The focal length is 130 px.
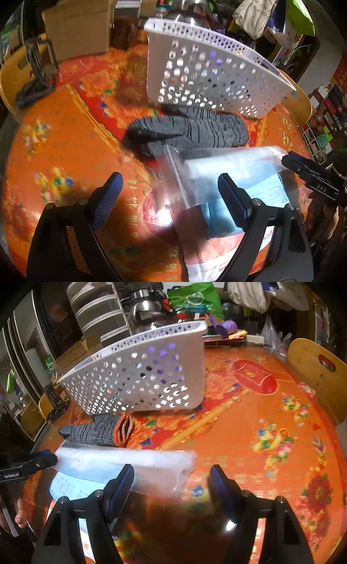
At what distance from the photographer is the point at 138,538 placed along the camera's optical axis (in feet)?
0.35

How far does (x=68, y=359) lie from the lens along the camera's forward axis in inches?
14.59

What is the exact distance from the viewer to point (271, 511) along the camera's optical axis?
56 millimetres

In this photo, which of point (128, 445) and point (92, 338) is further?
point (92, 338)

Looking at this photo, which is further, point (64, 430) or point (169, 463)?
point (64, 430)

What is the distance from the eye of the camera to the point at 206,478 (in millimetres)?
140

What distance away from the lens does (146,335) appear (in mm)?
282

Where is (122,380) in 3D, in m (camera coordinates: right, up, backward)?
(-0.070, 0.070, -0.168)

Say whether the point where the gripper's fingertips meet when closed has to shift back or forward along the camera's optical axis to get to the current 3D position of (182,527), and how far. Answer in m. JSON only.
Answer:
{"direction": "back", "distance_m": 0.019}

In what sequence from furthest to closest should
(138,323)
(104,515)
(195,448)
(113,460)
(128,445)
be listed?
1. (138,323)
2. (128,445)
3. (195,448)
4. (113,460)
5. (104,515)

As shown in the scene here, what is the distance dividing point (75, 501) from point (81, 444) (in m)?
0.15

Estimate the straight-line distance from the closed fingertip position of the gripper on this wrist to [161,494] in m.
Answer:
0.04

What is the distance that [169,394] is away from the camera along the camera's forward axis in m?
0.18

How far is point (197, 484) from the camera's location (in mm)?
138

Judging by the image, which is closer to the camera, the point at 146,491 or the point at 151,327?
the point at 146,491

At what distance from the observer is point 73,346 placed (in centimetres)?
32.8

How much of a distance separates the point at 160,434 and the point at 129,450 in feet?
0.18

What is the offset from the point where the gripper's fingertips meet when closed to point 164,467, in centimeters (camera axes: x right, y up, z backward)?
(-1.0, -0.5, -1.5)

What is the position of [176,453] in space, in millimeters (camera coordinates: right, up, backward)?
(4, -28, -153)

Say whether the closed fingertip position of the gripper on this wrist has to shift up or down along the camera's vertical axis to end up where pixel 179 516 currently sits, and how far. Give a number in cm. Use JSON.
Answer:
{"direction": "down", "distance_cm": 5.4}

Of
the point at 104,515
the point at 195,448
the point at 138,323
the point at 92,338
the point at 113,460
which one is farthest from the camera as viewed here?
the point at 92,338

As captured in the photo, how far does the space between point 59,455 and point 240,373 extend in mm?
406

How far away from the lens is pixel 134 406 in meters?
0.22

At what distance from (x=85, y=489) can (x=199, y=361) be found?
0.657 ft

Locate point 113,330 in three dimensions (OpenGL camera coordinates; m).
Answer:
(-0.270, 0.462, -0.443)

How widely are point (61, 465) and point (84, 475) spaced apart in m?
0.07

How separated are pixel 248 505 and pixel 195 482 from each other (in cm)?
8.2
